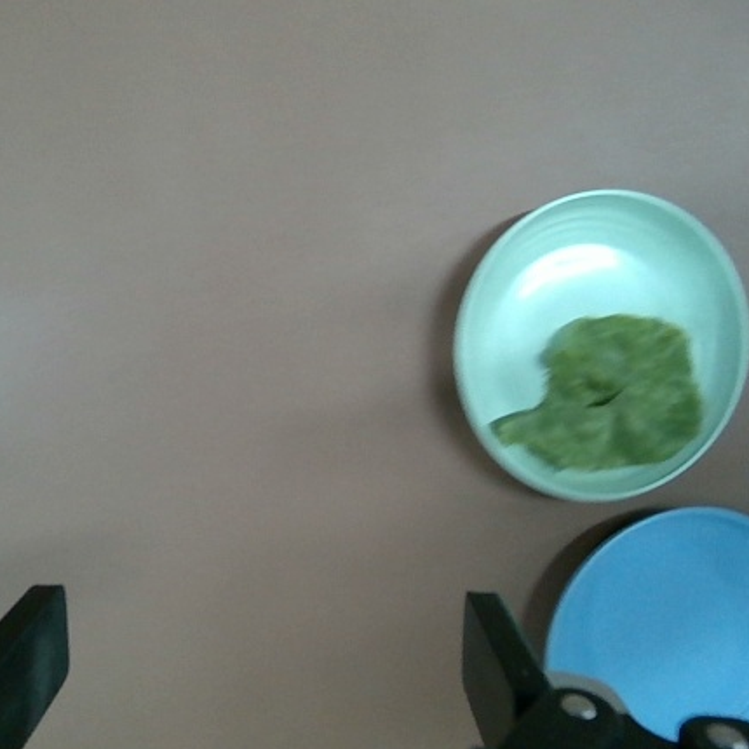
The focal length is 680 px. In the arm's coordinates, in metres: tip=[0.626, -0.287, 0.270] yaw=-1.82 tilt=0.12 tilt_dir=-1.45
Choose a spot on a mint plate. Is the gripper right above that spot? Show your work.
Mint plate: pixel (565, 270)
Where the gripper would land: (244, 444)
Gap right in the image ≈ 0.218 m
Gap up in the image ≈ 0.112 m
Image right, in the arm's axes = (cos(yaw), sin(yaw)) = (cos(-1.82), sin(-1.82)) = (-0.247, -0.969)
Image up, in the arm's axes = (-sin(yaw), cos(yaw)) = (0.969, -0.247)
Move = gap right × image right + gap up × image up = 0.218 × (-0.247, -0.969) + 0.112 × (0.969, -0.247) = (0.055, -0.239) m
New position = tip + move = (0.626, -0.287) + (0.055, -0.239) = (0.681, -0.526) m
Distance to move = √(0.055² + (-0.239)²) = 0.245 m
Lined up (within 0.02 m)? 0.245 ≥ 0.02, so no
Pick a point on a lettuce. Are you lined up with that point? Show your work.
Lettuce: pixel (607, 399)
Where the gripper would land: (244, 444)
Gap right in the image ≈ 0.241 m
Gap up in the image ≈ 0.025 m
Image right, in the arm's axes = (cos(yaw), sin(yaw)) = (cos(-1.82), sin(-1.82)) = (-0.247, -0.969)
Image up, in the arm's axes = (-sin(yaw), cos(yaw)) = (0.969, -0.247)
Move = gap right × image right + gap up × image up = 0.241 × (-0.247, -0.969) + 0.025 × (0.969, -0.247) = (-0.035, -0.240) m
New position = tip + move = (0.626, -0.287) + (-0.035, -0.240) = (0.591, -0.527) m
Distance to move = √((-0.035)² + (-0.240)²) = 0.243 m
Lined up (within 0.02 m)? 0.243 ≥ 0.02, so no
